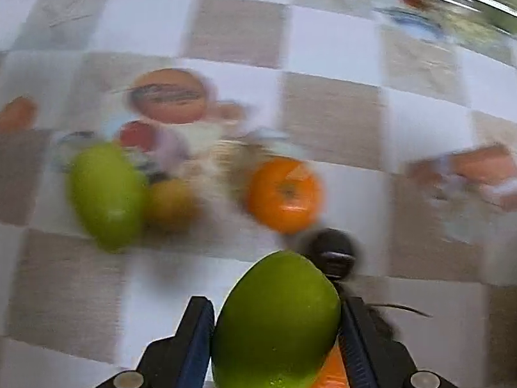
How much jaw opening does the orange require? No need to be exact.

4 centimetres

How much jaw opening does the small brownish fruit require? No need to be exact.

3 centimetres

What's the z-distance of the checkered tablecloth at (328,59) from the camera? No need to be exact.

25 centimetres

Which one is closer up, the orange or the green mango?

the green mango

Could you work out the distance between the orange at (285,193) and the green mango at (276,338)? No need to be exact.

9 centimetres

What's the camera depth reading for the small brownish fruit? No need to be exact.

18 centimetres

